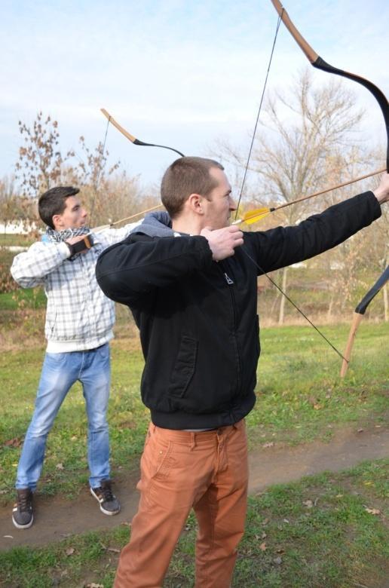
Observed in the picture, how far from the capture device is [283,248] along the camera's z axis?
249 centimetres

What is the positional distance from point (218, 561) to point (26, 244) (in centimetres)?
1359

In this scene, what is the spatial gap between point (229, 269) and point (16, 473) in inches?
98.1

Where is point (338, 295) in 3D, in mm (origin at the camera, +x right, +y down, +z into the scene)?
(4977, 39, 19625)

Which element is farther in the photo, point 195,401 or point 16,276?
point 16,276

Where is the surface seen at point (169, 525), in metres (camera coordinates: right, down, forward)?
(-0.09, 0.83, 2.04)

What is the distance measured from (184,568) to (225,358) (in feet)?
4.45

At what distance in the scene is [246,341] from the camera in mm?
2148

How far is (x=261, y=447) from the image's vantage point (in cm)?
463

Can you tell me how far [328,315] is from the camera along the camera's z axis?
17.9 m

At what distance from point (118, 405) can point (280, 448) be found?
1786mm

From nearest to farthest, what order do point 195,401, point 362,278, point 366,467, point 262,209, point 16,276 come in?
point 195,401
point 262,209
point 16,276
point 366,467
point 362,278

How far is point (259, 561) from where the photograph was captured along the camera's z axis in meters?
2.90

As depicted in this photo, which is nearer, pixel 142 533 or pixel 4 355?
pixel 142 533

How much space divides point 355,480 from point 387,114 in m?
2.43

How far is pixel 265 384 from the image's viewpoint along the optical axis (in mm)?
6215

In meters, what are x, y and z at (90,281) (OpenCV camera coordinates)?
(-0.63, -0.08, 3.47)

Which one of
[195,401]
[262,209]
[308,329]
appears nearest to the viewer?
[195,401]

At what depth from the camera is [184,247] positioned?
76.4 inches

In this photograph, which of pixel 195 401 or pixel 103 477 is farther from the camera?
pixel 103 477

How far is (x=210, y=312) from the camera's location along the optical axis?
2.09 m

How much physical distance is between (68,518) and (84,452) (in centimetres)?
97

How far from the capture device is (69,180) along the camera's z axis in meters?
14.0
